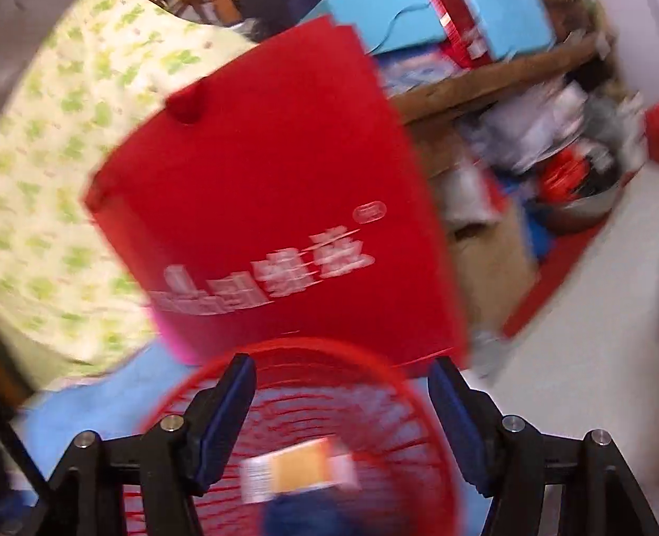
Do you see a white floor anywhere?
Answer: yes
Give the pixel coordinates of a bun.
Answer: I can't find the bun in this picture.
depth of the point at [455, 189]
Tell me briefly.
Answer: 0.618 m, roughly.
